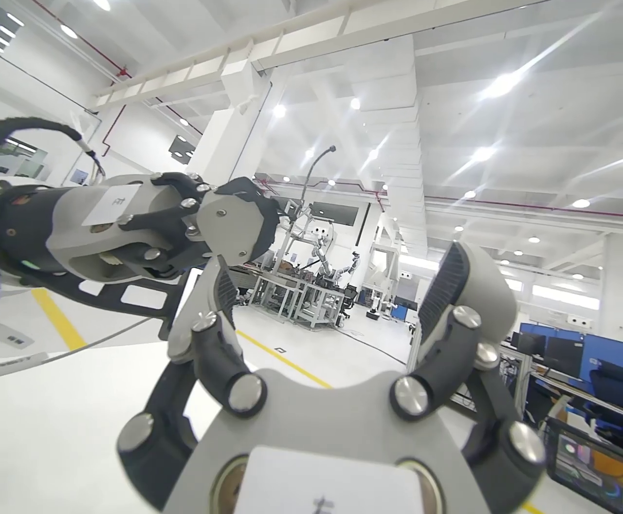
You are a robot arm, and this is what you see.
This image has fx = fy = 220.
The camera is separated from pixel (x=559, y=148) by 3.74 meters.
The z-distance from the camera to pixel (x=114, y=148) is 5.64 meters.
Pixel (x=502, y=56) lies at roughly 2.69 meters from the camera.
